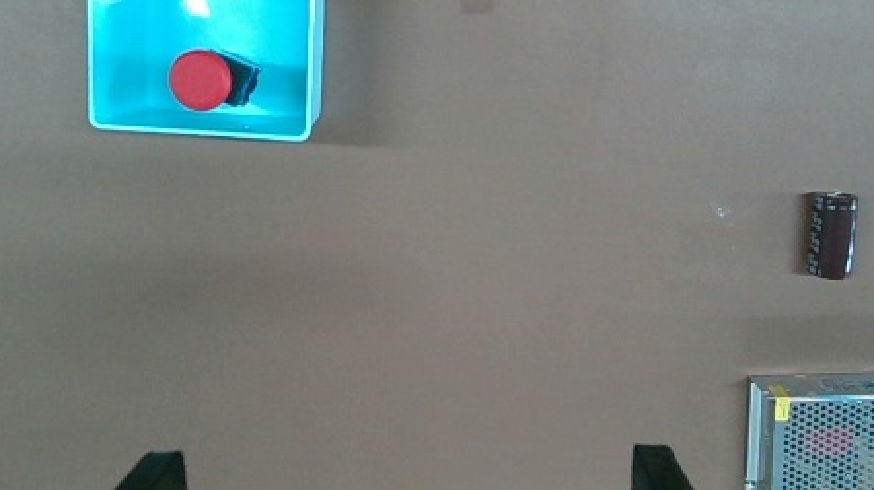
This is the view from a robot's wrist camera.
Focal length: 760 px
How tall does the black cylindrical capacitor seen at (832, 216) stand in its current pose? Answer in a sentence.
It stands 2.7 centimetres high.
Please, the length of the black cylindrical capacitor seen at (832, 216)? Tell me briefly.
Maybe 6.3 centimetres.
